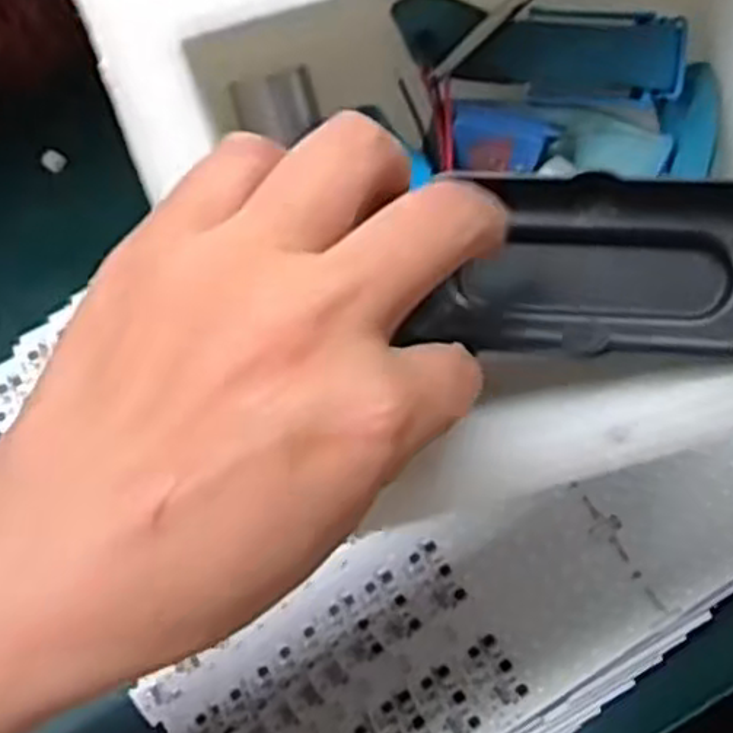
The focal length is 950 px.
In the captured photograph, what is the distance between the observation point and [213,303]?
0.197 m

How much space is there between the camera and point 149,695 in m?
0.456

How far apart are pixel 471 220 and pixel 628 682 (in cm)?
30.2

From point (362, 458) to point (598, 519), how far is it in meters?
0.267

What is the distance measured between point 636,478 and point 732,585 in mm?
65

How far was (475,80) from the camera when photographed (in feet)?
0.983

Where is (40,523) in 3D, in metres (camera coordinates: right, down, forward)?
(-0.066, 0.032, 0.197)

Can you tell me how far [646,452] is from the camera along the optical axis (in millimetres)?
266

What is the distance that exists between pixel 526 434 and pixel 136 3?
15.0 centimetres

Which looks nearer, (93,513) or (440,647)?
(93,513)

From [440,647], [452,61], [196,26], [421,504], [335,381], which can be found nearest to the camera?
[335,381]

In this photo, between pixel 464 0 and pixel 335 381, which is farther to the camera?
pixel 464 0

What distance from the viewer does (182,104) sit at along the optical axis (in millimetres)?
237

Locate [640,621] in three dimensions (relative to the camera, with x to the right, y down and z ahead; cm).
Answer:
(12.4, 11.6, 42.2)

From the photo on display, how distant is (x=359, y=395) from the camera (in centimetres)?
18.9

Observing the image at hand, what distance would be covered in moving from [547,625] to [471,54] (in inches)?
10.05

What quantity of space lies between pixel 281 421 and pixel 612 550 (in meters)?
0.283

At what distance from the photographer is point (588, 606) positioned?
1.394 feet

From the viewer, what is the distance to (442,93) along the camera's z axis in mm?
294

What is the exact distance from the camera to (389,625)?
43.7cm

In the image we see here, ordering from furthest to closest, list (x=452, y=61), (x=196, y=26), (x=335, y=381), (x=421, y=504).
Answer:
1. (x=452, y=61)
2. (x=421, y=504)
3. (x=196, y=26)
4. (x=335, y=381)

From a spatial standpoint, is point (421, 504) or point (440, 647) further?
point (440, 647)

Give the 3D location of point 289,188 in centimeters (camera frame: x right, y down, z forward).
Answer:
(-1.6, -3.8, 20.5)
